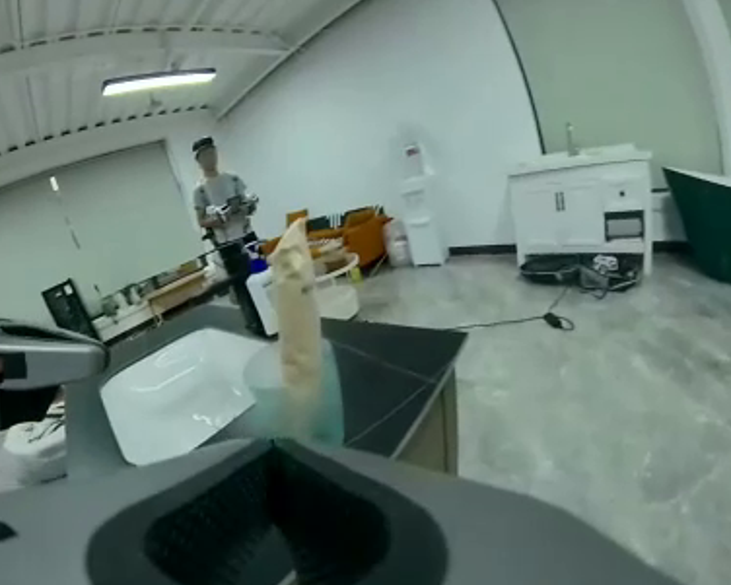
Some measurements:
nearest to cam (the spot at (490, 228)|the spot at (158, 146)): The spot at (490, 228)
nearest to cam (the spot at (525, 195)|the spot at (201, 92)): The spot at (525, 195)
nearest to cam (the spot at (364, 57)|the spot at (477, 393)): The spot at (477, 393)
dist the spot at (201, 92) to the spot at (490, 228): 3.81 meters
depth of the spot at (88, 94): 1.81 meters
line length the spot at (88, 94) to the spot at (364, 57): 2.90 meters
measured distance the spot at (477, 393) to the spot at (525, 195): 1.44 meters
